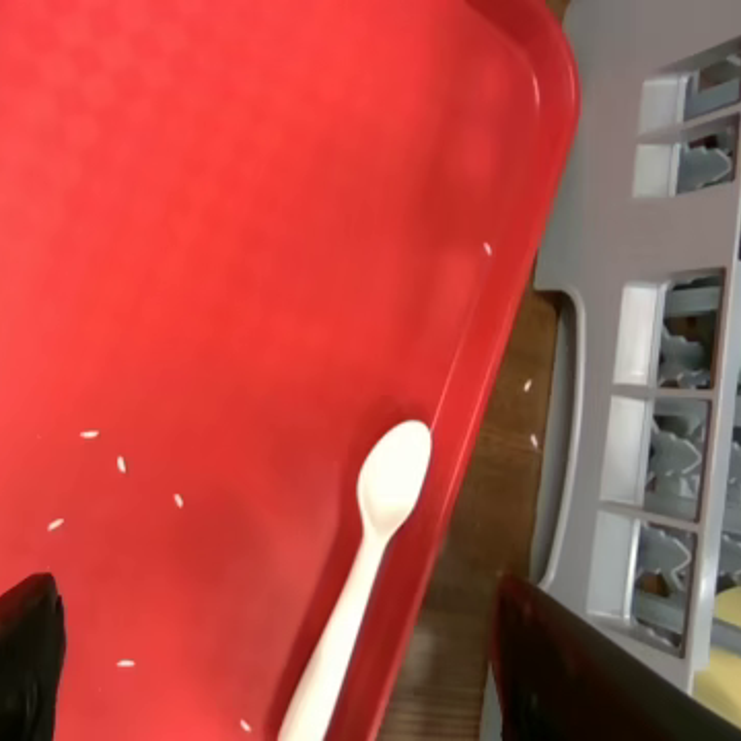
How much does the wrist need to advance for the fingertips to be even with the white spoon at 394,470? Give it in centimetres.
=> 18.3
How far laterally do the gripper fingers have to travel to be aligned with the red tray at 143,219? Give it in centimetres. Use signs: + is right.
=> -5.6
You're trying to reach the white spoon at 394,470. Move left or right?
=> right
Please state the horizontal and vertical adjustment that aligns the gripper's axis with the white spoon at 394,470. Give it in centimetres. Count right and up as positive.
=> 5.1, -10.2
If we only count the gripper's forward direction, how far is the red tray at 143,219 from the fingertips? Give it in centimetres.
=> 19.9
